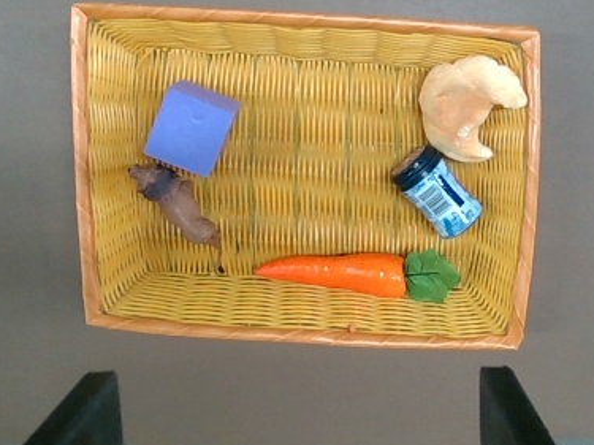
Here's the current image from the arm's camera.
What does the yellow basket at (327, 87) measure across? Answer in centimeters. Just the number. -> 39.4
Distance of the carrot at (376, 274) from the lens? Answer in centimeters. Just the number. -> 56.7
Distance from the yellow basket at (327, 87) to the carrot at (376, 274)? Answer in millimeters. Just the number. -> 179
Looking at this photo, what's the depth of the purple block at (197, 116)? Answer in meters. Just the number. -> 0.518
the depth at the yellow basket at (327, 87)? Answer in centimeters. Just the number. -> 57.5
